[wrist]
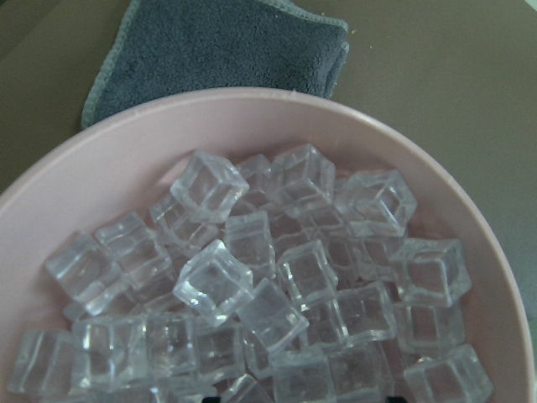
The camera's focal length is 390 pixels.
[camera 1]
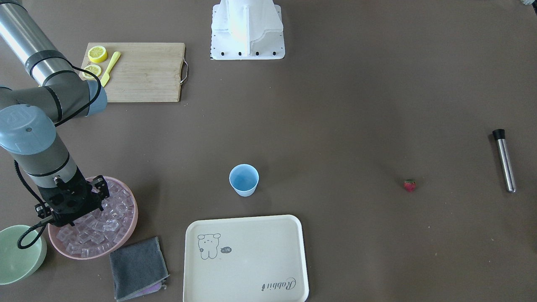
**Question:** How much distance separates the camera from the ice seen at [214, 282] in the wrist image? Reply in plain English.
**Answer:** Somewhere near 0.167 meters.

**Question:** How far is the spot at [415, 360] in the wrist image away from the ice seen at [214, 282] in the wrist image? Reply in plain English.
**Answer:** ~0.091 meters

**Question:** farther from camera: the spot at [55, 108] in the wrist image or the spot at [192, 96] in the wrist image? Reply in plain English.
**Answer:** Probably the spot at [55, 108] in the wrist image.

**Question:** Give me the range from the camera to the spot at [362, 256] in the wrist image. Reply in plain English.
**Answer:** Maybe 0.164 meters.

